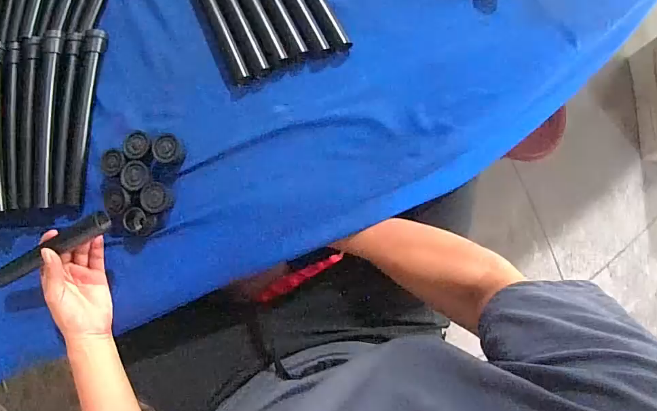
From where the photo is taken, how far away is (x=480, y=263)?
0.391 metres

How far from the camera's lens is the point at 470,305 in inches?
15.21

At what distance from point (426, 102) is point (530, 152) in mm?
599

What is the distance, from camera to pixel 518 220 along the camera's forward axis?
3.727 feet

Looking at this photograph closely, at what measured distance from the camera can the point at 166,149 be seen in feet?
1.452

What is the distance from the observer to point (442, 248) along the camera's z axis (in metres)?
0.411

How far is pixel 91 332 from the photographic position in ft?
1.328

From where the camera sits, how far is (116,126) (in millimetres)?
469

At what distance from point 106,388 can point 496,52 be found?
24.31 inches

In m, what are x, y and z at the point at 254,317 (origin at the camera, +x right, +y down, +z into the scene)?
(-0.096, 0.152, 0.539)

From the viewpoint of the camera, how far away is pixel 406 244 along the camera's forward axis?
0.434m

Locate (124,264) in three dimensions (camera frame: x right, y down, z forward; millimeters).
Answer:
(-242, 74, 452)

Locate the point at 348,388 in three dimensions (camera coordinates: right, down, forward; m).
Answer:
(0.023, 0.160, 0.342)

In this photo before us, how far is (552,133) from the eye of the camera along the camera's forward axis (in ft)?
2.975
